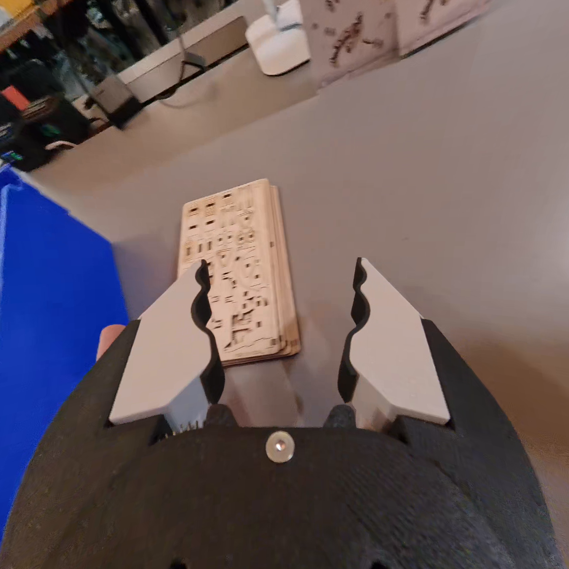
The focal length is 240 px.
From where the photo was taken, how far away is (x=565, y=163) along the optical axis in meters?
0.168

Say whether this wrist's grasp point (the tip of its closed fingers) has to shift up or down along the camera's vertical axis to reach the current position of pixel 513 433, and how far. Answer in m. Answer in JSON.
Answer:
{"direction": "down", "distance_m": 0.050}

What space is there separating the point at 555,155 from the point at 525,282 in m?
0.104

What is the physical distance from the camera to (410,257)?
17.7 cm

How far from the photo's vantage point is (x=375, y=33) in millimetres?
243

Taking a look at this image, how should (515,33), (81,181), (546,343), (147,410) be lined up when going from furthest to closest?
(81,181) > (515,33) > (546,343) > (147,410)

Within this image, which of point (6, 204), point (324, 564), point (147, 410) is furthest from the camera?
point (6, 204)

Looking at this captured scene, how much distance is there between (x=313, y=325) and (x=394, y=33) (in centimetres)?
30.8

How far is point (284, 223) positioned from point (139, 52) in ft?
6.631

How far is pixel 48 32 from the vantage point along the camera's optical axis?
3.688 feet

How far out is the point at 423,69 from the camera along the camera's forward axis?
24.0 centimetres

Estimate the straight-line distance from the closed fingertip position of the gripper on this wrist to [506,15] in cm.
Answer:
33.7

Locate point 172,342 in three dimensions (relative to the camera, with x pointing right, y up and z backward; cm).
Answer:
(-3.7, -1.9, -7.9)

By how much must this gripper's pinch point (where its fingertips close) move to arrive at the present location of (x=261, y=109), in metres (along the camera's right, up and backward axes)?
(-0.029, 0.203, -0.145)

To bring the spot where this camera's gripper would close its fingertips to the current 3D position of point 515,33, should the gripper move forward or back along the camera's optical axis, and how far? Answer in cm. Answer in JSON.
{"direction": "forward", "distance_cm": 6.8}

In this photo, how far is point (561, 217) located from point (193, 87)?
46.5 cm

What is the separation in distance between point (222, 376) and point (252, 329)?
9.6 centimetres

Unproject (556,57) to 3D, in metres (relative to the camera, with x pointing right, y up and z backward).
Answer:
(0.227, 0.190, -0.200)

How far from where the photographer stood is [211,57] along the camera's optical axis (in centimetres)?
38.7

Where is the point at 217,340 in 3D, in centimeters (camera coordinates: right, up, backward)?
(-5.2, -4.3, -18.4)

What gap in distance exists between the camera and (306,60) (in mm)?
302

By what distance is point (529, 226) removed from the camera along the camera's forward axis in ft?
0.526

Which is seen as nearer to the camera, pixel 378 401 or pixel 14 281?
pixel 378 401

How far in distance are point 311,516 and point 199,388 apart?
0.040 m

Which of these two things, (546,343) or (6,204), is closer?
(546,343)

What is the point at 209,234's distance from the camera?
22.7 cm
